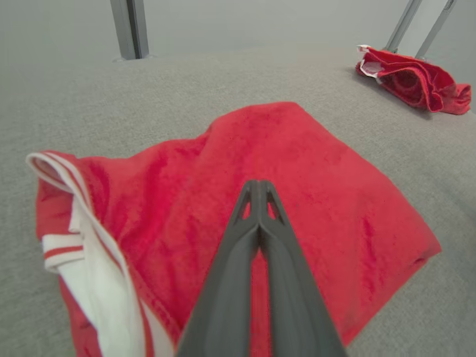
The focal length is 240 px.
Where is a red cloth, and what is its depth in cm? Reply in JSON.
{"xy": [418, 82], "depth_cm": 32.2}
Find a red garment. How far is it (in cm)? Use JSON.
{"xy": [162, 194], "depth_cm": 12.6}
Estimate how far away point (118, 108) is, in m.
0.206
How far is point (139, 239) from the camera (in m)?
0.111
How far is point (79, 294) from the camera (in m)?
0.095
